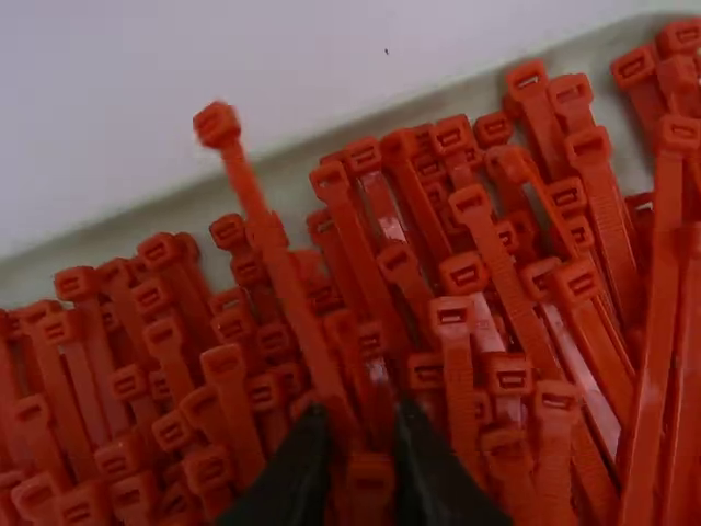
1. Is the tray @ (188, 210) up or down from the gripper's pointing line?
up
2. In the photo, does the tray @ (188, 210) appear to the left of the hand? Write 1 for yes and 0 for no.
1
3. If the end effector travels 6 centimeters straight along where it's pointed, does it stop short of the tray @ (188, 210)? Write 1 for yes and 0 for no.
0
